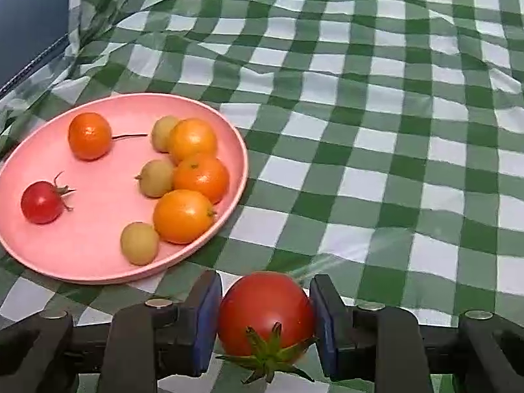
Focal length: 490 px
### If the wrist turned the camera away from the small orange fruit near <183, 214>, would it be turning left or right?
right

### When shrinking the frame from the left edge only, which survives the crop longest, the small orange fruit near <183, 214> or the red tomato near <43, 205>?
the small orange fruit

